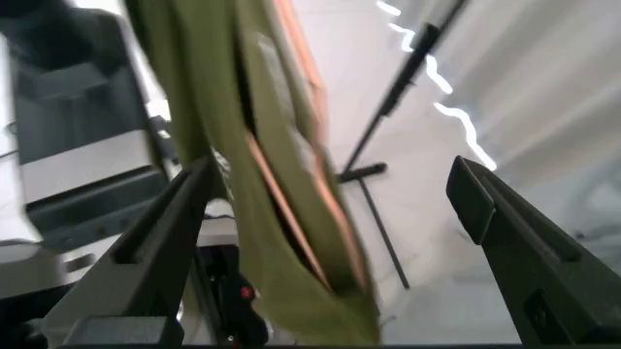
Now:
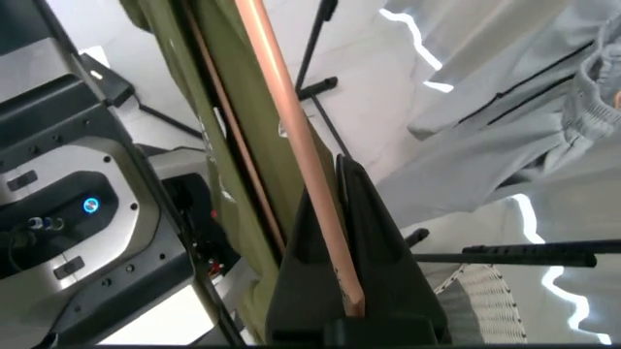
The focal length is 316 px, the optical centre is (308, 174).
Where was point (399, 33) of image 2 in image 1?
[453, 128]
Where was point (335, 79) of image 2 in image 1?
[384, 165]
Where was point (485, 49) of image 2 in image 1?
[545, 156]
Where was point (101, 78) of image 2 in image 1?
[167, 137]
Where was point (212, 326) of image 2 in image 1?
out of view
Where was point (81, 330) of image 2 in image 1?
out of view
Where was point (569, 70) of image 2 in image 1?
out of view
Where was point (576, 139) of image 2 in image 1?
out of view
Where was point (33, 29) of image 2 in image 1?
[128, 120]
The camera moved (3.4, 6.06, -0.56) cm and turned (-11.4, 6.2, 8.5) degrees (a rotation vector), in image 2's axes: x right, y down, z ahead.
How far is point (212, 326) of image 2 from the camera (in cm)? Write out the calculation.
In image 1: out of view, so can't triangulate
Depth ≈ 31.1 cm
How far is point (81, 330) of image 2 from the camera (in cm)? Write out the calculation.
In image 1: out of view, so can't triangulate
Depth ≈ 31.8 cm
